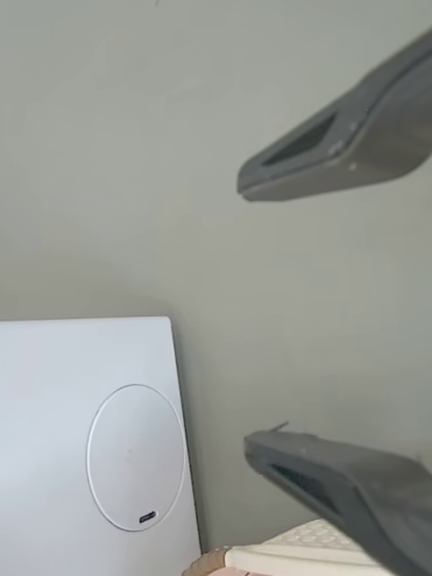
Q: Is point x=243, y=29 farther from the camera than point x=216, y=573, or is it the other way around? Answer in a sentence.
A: Comparing how far point x=243, y=29 and point x=216, y=573 are from the camera, the farther is point x=243, y=29.
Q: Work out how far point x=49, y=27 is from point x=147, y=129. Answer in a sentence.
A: Going straight from point x=49, y=27 to point x=147, y=129 covers 170 mm.
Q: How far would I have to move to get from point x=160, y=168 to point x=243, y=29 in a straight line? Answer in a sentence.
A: Measured point to point, point x=160, y=168 and point x=243, y=29 are 135 mm apart.
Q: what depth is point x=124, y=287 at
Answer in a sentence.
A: Measured from the camera, point x=124, y=287 is 553 mm away.
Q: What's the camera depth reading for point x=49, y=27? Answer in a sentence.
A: Measured from the camera, point x=49, y=27 is 599 mm away.
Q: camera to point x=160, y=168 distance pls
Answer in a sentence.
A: Measured from the camera, point x=160, y=168 is 533 mm away.
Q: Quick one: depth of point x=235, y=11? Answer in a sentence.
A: Measured from the camera, point x=235, y=11 is 493 mm away.
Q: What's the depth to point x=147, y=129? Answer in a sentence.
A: From the look of it, point x=147, y=129 is 541 mm from the camera.
